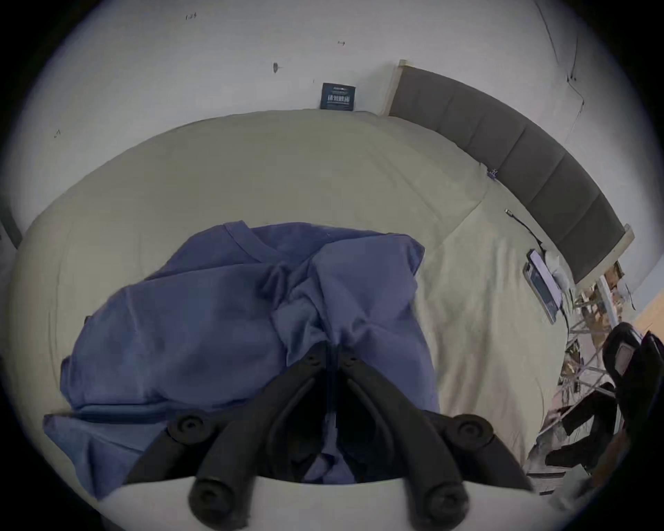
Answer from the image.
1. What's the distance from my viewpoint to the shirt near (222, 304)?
It's about 13.0 cm away.
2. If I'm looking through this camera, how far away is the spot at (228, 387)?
Close to 10.4 cm.
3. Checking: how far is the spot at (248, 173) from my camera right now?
About 25.3 cm.
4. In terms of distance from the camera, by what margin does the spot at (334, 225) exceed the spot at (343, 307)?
by 8.5 cm
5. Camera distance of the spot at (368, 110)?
Depth: 79.8 cm.
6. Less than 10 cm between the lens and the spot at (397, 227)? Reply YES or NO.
NO
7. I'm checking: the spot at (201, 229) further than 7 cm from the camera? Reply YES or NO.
YES
